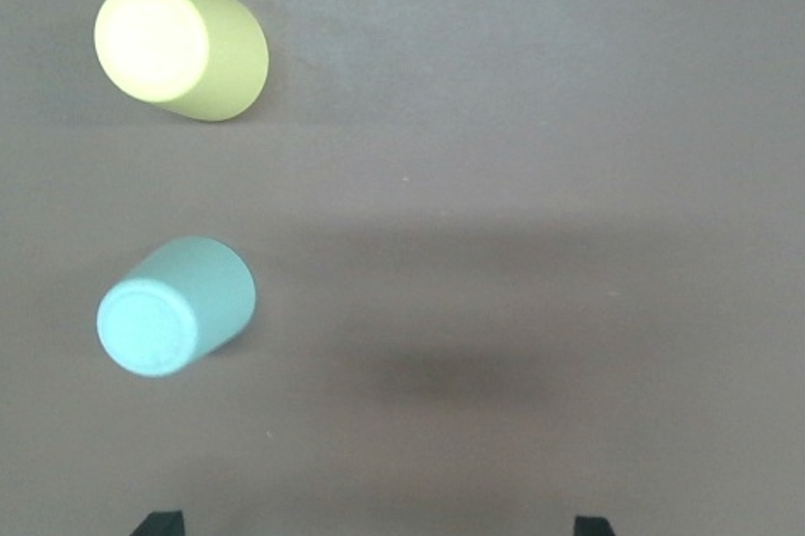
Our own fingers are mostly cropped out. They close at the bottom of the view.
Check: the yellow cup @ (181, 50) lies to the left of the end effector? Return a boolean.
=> true
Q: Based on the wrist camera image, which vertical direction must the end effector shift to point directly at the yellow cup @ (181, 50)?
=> up
